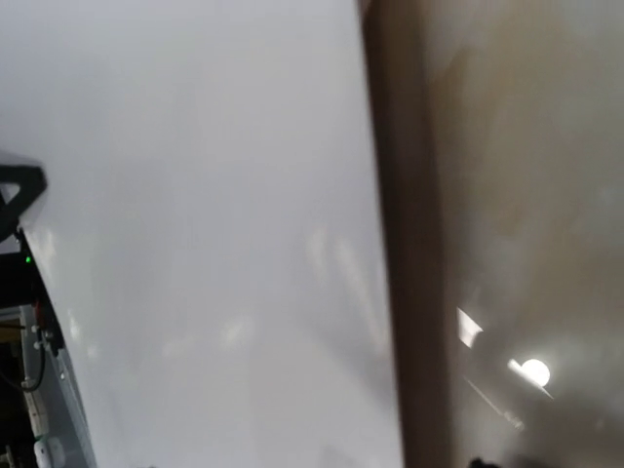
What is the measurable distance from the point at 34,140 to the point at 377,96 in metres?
0.26

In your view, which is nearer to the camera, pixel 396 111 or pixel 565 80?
pixel 565 80

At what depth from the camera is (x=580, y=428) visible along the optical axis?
8.3cm

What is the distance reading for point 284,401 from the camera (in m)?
0.15

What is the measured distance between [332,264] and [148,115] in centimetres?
12.3

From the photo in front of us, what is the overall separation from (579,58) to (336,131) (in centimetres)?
6.2

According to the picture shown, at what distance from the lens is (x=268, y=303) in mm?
155

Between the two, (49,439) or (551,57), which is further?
(49,439)

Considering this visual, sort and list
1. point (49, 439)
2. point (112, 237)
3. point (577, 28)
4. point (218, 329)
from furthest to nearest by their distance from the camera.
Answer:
point (49, 439), point (112, 237), point (218, 329), point (577, 28)

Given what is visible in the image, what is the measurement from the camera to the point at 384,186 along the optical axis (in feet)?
0.38

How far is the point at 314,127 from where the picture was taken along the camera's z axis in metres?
0.13

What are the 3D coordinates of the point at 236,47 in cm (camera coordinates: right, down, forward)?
(-2.3, -6.0, 15.4)

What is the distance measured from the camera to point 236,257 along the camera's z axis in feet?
0.55

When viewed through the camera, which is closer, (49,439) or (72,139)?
(72,139)

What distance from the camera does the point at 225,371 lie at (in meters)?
0.18

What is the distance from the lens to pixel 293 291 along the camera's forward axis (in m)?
0.14

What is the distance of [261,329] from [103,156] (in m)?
0.14

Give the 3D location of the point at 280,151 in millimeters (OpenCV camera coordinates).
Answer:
(-8, -24, 143)

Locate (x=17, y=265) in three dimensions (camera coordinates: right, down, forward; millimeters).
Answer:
(-319, 35, 500)

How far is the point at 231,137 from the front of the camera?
16.1 cm

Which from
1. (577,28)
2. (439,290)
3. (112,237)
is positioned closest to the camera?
(577,28)

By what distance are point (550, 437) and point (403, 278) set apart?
0.05m
